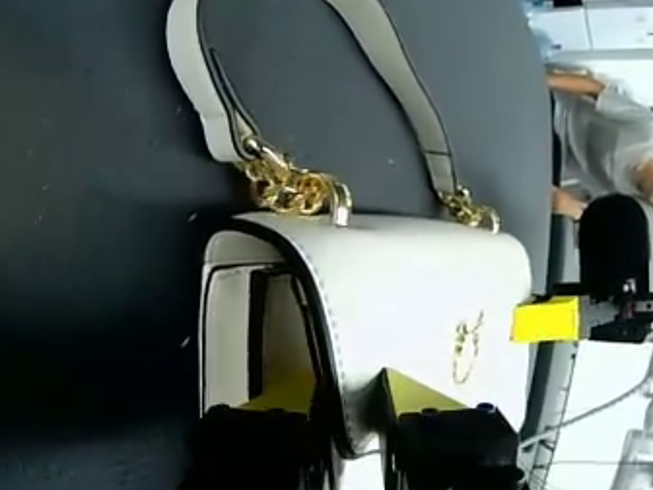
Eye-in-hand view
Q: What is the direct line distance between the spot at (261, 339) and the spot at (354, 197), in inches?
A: ~3.1 in.
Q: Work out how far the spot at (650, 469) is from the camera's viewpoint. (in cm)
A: ~112.5 cm.
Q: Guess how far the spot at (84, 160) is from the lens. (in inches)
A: ~3.4 in.
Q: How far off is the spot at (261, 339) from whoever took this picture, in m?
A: ~0.119 m.
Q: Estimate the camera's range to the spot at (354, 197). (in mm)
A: ~173 mm.
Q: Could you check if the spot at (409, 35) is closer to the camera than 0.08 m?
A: No.
